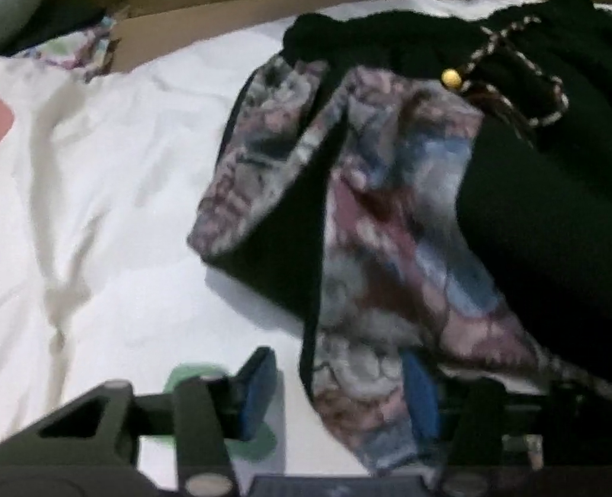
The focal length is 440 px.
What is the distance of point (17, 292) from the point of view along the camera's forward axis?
185mm

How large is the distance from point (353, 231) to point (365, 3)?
0.943 ft

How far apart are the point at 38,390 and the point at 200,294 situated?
3.68 inches

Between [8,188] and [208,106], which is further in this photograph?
[208,106]

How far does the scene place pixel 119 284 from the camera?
0.197m

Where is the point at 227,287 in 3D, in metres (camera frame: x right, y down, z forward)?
(-0.035, 0.017, 0.192)

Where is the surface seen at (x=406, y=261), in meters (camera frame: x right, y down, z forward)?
(0.034, 0.004, 0.145)

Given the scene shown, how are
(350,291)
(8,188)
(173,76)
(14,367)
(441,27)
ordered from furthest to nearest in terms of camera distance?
(173,76) → (441,27) → (8,188) → (14,367) → (350,291)

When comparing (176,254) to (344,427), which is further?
(176,254)

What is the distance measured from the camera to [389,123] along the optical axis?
14.4 cm

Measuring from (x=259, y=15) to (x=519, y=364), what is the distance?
0.404 m

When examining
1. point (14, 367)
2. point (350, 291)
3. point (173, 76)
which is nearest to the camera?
point (350, 291)

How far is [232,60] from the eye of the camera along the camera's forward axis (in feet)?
0.948

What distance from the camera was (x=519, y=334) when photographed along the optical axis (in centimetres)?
14.1

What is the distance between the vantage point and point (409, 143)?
14.3 cm

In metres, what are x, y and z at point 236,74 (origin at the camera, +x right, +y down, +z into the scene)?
(-0.049, -0.119, 0.278)

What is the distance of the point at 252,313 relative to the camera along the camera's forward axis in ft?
0.604

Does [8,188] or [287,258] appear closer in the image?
[287,258]

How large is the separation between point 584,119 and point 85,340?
287 millimetres

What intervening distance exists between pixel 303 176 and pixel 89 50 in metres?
0.319

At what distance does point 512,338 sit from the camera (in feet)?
0.464

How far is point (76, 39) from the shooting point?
324 millimetres
